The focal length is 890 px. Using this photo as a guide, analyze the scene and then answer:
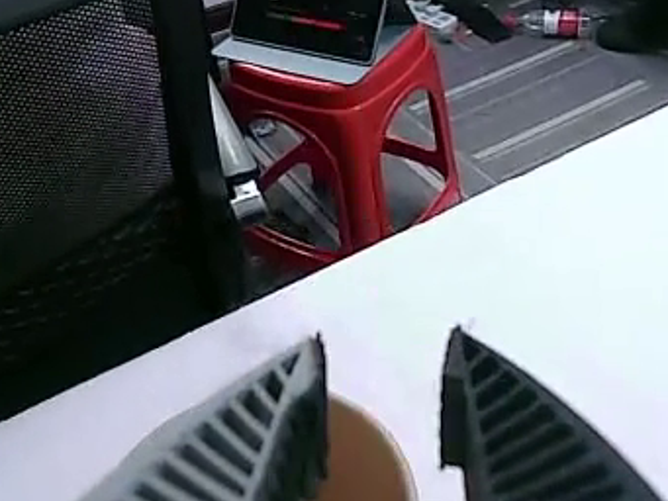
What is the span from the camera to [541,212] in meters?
0.53

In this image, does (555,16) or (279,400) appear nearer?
(279,400)

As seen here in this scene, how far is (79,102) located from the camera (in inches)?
23.05

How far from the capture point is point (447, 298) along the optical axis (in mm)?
486

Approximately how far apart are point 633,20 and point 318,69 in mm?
1020

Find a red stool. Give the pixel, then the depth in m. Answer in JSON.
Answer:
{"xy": [341, 134], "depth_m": 1.154}

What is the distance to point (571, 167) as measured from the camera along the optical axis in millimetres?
550

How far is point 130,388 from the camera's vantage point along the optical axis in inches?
18.36

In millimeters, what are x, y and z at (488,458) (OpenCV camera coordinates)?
(17, 23, 100)

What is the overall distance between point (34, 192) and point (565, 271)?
14.25 inches

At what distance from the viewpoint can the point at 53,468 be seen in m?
0.44

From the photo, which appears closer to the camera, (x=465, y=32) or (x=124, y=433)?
(x=124, y=433)

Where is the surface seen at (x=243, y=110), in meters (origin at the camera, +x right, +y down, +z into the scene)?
(-0.126, -0.196, 1.237)

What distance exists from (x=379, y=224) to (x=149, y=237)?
0.59 meters

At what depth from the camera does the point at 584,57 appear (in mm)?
1903

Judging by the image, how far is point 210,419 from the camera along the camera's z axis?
106 mm

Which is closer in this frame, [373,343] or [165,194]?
[373,343]

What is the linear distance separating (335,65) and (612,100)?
0.85 metres
